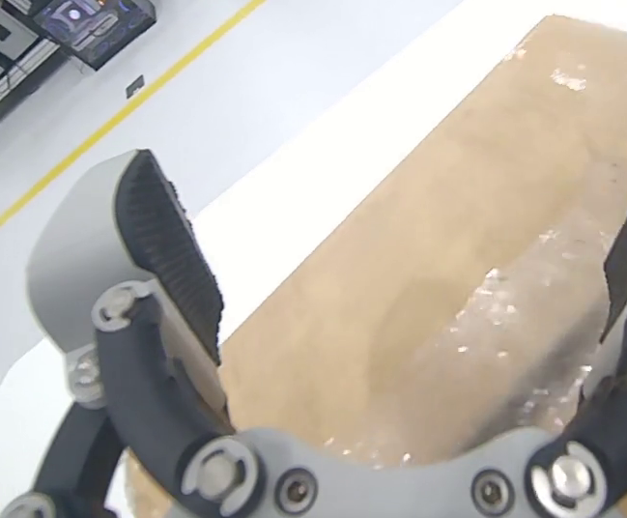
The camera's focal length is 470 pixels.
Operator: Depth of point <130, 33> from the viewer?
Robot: 8.1 ft
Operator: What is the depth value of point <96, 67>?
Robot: 8.3 ft
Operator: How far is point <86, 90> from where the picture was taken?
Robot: 8.3 ft
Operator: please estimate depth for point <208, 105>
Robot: 6.0 ft
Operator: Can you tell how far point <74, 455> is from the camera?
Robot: 0.3 ft
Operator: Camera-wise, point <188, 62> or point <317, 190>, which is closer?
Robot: point <317, 190>
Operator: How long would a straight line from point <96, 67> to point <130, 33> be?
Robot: 0.9 ft
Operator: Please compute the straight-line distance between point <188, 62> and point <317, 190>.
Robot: 6.1 ft
